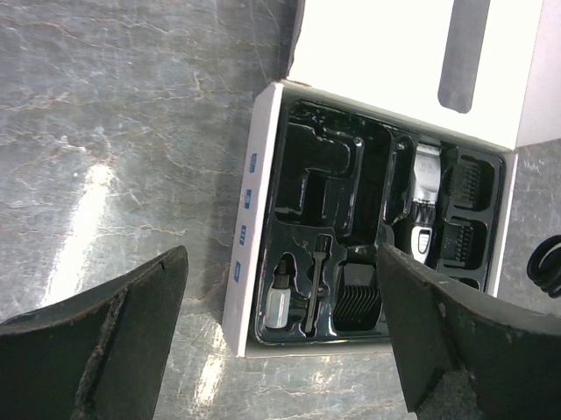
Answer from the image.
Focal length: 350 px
Operator: Camera's-eye view: which sideways move, left or right, would risk hitting the black-and-silver clipper at [423, 206]?
Robot: right
Operator: If you stuck a marker halfway between the thin black brush at [317, 279] and the black-and-silver clipper at [423, 206], which side of the marker would the black-and-silver clipper at [423, 206] be on, left or right?
Robot: right
Operator: If y coordinates were measured upward from the bottom edge of the photo, which of the thin black brush at [317, 279] or the black-and-silver clipper at [423, 206] would have the smaller y?
Robot: the thin black brush
